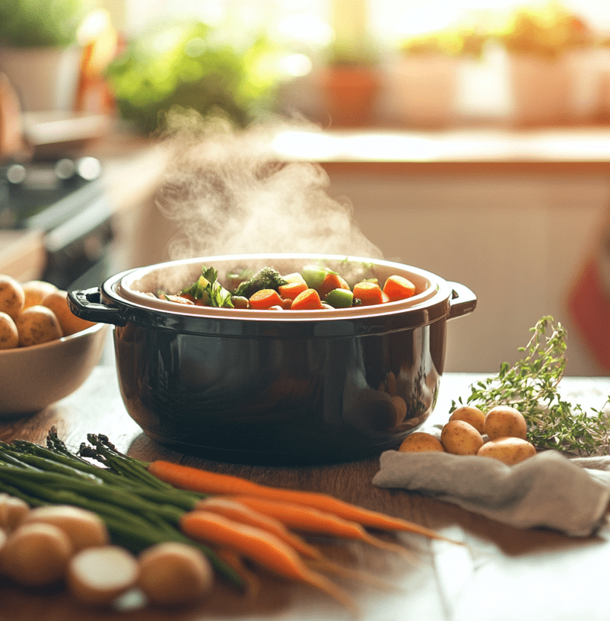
depth reading for the carrot at pixel x=281, y=494 - 0.9 m
depth reading for the slow cooker pot at pixel x=275, y=361 - 0.9 m
depth reading for the spot at pixel x=197, y=320 - 0.9 m
depth reading for the terracotta plant pot at pixel x=351, y=95 - 3.0 m
depth reading for the spot at pixel x=302, y=6 - 3.0 m
depth reading for the spot at pixel x=396, y=121 - 3.0 m
